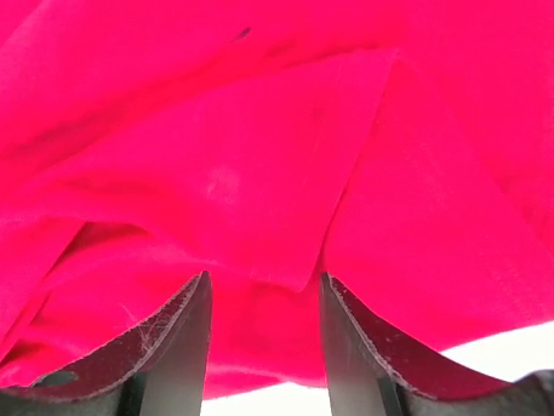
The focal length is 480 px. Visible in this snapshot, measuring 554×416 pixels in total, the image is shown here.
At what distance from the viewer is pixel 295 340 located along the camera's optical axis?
191 millimetres

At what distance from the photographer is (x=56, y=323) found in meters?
0.193

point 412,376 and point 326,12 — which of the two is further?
point 326,12

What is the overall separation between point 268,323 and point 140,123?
0.307 feet

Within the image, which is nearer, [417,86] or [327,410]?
[417,86]

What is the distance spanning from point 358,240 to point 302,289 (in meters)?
0.029

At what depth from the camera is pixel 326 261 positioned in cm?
18.9

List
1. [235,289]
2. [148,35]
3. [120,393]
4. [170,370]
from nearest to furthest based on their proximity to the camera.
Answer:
[120,393]
[170,370]
[148,35]
[235,289]

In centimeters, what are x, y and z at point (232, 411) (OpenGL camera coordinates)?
(-2.0, -8.9, -20.4)

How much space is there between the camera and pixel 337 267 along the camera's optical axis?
7.43 inches

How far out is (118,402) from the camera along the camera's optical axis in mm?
59

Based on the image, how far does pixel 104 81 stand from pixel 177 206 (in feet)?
0.173

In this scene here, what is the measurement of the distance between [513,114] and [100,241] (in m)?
0.170

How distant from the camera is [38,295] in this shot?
0.607 ft

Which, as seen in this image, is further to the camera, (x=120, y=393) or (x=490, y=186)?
(x=490, y=186)

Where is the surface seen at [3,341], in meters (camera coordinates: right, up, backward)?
(-0.109, -0.053, -0.184)

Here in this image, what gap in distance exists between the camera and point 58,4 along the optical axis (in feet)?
0.522

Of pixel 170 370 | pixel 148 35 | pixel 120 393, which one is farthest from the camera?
pixel 148 35

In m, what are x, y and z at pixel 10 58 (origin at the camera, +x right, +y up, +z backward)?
(-0.091, 0.051, -0.161)

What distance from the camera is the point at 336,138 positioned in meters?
0.181

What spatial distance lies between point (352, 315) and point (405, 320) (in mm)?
94

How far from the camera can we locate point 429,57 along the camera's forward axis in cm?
18.4
